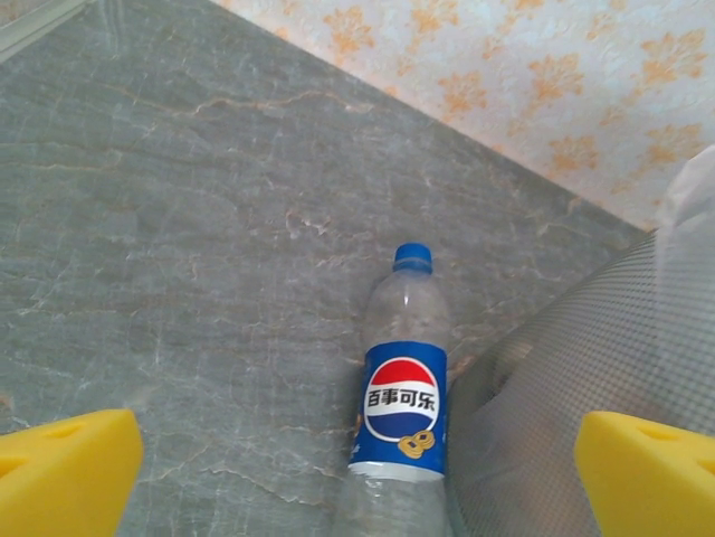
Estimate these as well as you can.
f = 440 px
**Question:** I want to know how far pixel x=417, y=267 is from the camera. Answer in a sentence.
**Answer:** Pixel x=417, y=267 appears at a camera distance of 33.6 cm.

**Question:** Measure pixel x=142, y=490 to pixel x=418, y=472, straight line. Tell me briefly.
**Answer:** Straight-line distance, pixel x=142, y=490 to pixel x=418, y=472: 16.0 cm.

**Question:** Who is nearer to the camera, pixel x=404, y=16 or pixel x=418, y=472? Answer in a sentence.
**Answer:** Pixel x=404, y=16 and pixel x=418, y=472 differ in depth, and the closer of them is pixel x=418, y=472.

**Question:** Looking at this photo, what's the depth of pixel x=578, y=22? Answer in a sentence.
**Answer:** The distance between the lens and pixel x=578, y=22 is 39.7 cm.

